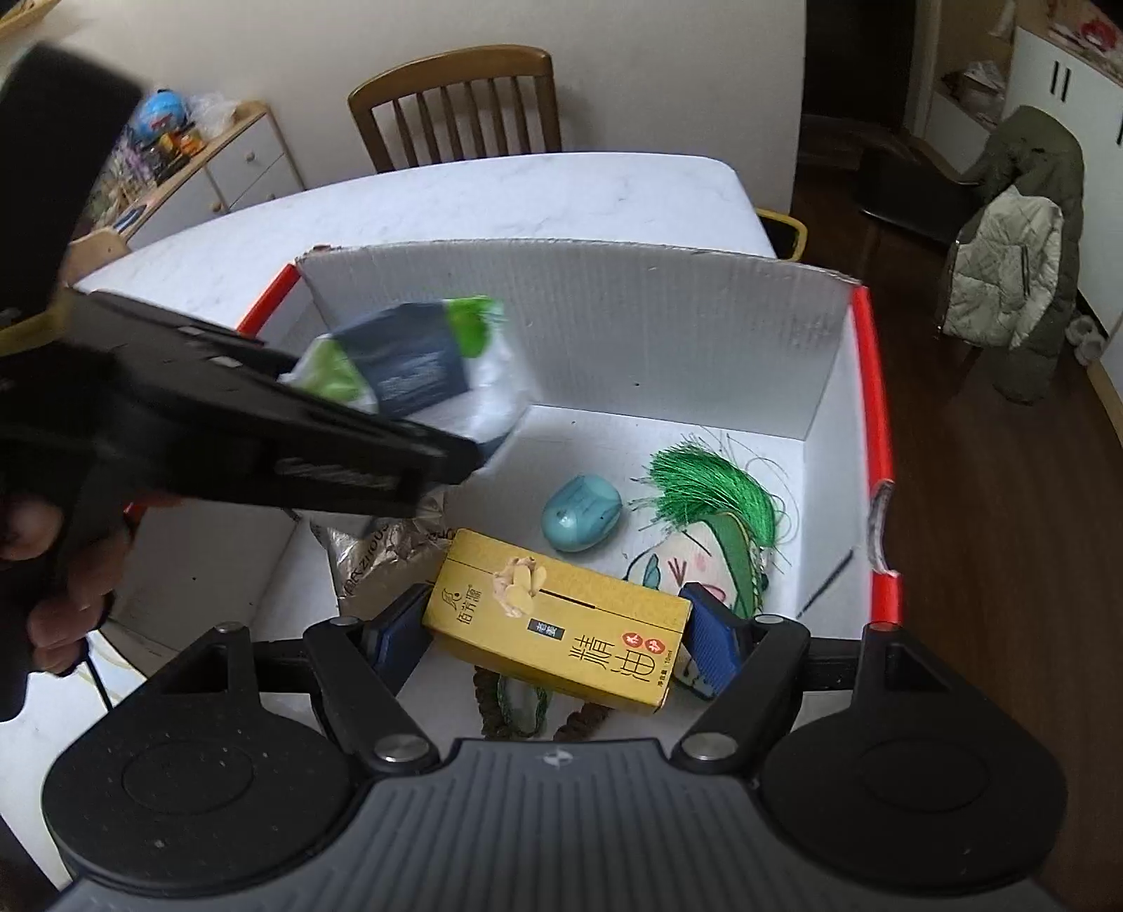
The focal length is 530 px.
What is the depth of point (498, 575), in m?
0.126
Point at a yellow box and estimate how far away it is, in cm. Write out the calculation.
Pixel: (535, 619)
Edges: (435, 585), (673, 662)
Span in the image = √((673 - 435)² + (662 - 585)²) = 250 px
Physical span ≈ 6.0 cm
Depth = focal length · physical span / span in the image = 530 · 6.0 / 250 = 12.7 cm
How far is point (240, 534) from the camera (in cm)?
23.6
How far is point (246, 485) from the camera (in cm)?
9.5
